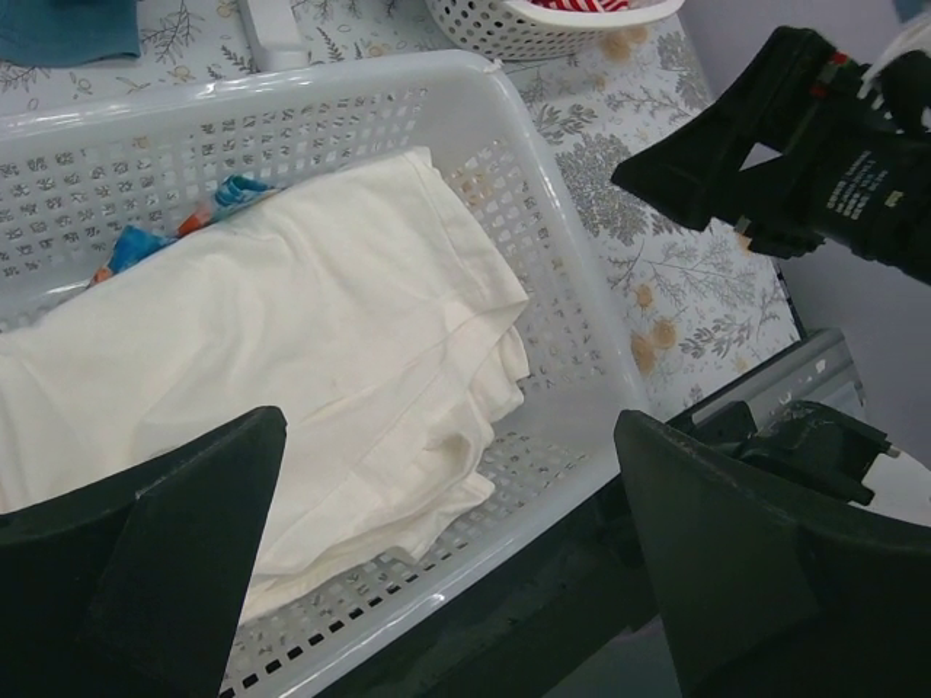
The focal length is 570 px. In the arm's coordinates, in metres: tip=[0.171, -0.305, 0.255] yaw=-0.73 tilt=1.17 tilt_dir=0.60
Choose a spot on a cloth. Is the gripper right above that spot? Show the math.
Cloth: at (354, 304)
Spot straight below the gripper: (293, 452)
Offset right in the picture ≈ 0.034 m
Offset up in the picture ≈ 0.089 m
Picture right, in the arm's axes = (cos(yaw), sin(yaw)) = (cos(-0.73), sin(-0.73)) = (0.745, -0.667)
Picture up, in the arm's axes = (-sin(yaw), cos(yaw)) = (0.667, 0.745)
Move = offset right × picture right + offset up × picture up = 0.034 × (0.745, -0.667) + 0.089 × (0.667, 0.745) = (0.085, 0.044) m
New position = tip + move = (0.171, -0.305) + (0.085, 0.044) = (0.256, -0.261) m
Distance to move = √(0.085² + 0.044²) = 0.096 m
Lined up (within 0.02 m)? 0.096 ≥ 0.02, so no
